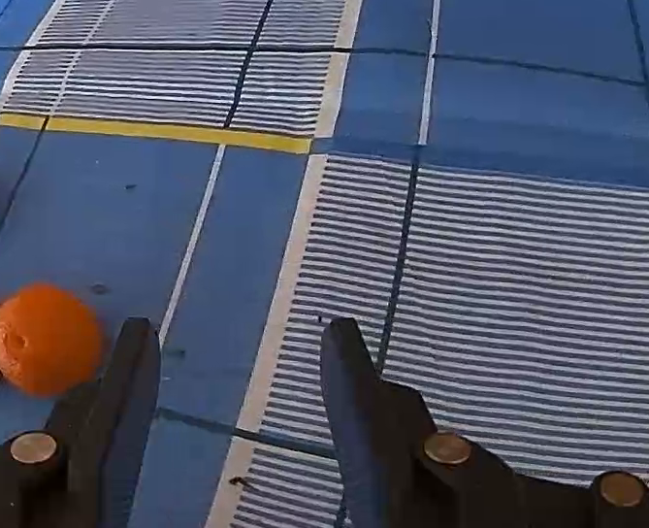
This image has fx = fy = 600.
Between point [75, 36] and point [150, 159], the one more in the foreground is point [150, 159].
Ranking point [351, 47] and point [179, 494] by depth, the farther comes out as point [351, 47].
Point [603, 144] sits twenty centimetres from the camera.
The vector from point [241, 440] to point [603, 144] has a length of sixteen centimetres.
Point [241, 440] lies at roughly eighteen centimetres from the camera.
Point [75, 36] and point [179, 494] sit about twenty-three centimetres from each other.
